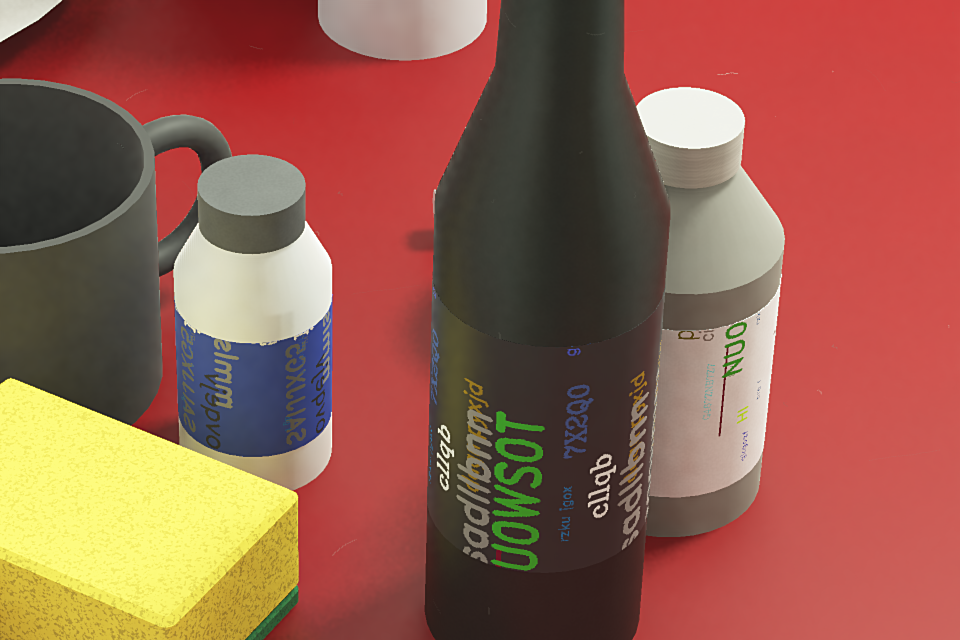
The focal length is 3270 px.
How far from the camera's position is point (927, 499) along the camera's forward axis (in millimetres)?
954

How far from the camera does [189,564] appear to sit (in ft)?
2.827

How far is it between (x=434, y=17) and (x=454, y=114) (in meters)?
0.040

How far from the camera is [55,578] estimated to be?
2.815ft

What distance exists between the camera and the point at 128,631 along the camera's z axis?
0.853m

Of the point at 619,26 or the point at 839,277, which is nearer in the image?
the point at 619,26

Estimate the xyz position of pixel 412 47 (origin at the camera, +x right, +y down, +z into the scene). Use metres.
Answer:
(-0.023, -0.095, 1.134)

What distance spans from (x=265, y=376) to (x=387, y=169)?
178mm

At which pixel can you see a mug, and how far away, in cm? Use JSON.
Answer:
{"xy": [99, 271], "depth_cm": 92.8}

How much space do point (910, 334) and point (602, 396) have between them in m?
0.214

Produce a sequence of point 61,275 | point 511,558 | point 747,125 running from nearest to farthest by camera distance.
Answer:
point 511,558
point 61,275
point 747,125

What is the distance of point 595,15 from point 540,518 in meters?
0.144

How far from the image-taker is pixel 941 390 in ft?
3.268

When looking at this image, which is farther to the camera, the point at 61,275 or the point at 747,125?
the point at 747,125

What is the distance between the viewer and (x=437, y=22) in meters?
1.131

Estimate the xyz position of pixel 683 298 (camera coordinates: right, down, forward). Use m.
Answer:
(0.055, -0.006, 0.886)

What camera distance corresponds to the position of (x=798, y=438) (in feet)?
3.201

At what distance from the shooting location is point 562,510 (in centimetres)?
85.1
